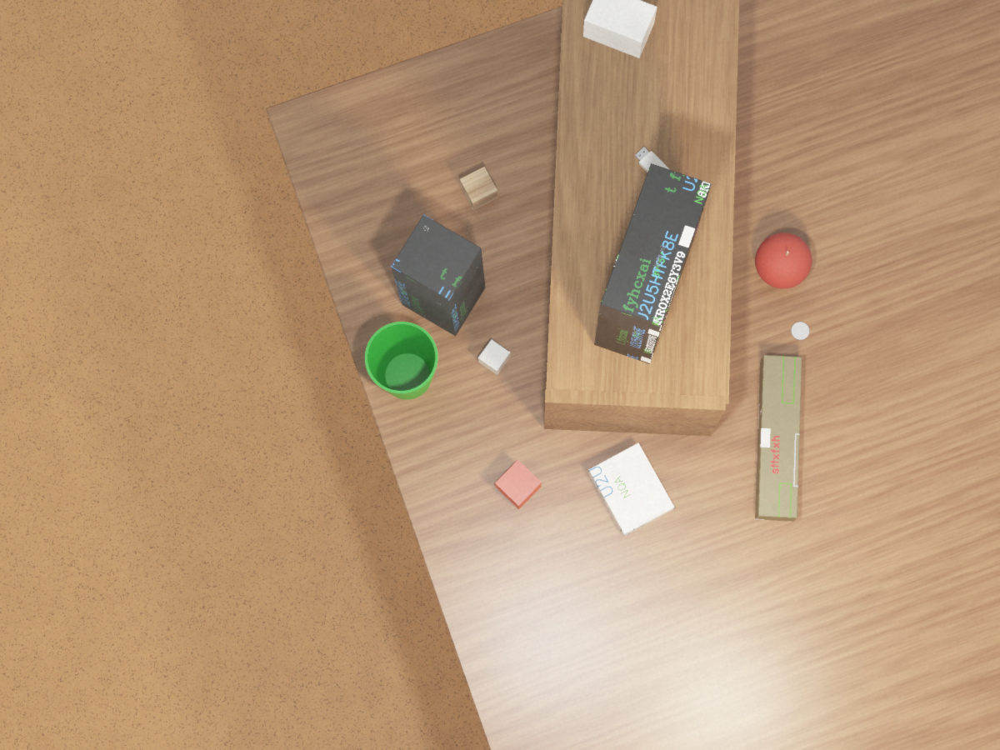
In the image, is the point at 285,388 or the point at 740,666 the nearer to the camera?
the point at 740,666

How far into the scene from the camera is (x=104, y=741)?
3.154m

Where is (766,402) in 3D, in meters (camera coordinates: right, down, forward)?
(0.309, 0.032, 2.331)

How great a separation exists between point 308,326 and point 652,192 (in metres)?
1.346

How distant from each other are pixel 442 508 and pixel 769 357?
42.2cm

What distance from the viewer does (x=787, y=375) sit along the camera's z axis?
2.336 m

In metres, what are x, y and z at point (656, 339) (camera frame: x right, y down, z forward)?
(0.160, -0.036, 2.058)

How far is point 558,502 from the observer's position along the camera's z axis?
2.349m

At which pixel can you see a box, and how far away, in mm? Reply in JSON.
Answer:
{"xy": [631, 489], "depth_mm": 2322}

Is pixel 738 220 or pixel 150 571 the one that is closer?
pixel 738 220

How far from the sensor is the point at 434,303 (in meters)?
2.264

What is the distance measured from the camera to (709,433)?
2343 mm

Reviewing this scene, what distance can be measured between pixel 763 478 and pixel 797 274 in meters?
0.242

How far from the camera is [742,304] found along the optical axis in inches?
94.07

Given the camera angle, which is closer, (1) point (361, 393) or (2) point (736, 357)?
(2) point (736, 357)

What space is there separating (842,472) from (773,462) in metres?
0.093

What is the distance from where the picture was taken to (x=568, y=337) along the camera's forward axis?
2.197m

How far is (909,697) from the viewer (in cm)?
230.2
